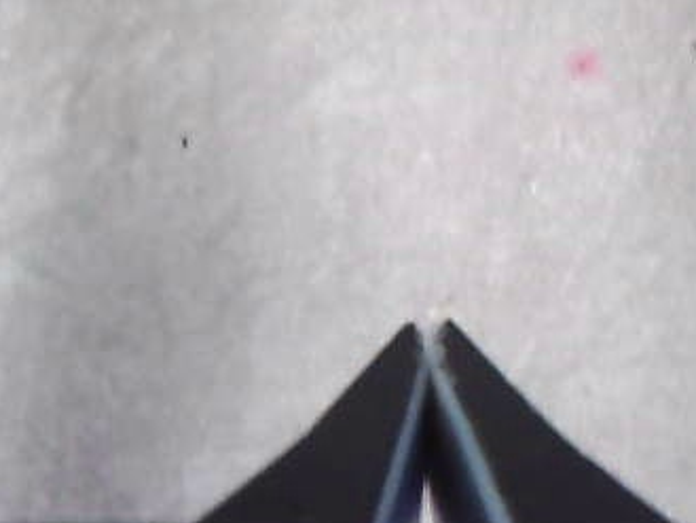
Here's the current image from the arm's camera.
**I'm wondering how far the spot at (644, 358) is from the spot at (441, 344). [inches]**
roughly 7.0 inches

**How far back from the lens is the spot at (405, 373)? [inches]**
That's 4.4 inches.

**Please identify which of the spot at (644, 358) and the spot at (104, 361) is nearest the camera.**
Pretty sure it's the spot at (644, 358).

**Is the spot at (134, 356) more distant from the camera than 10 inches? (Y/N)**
Y.

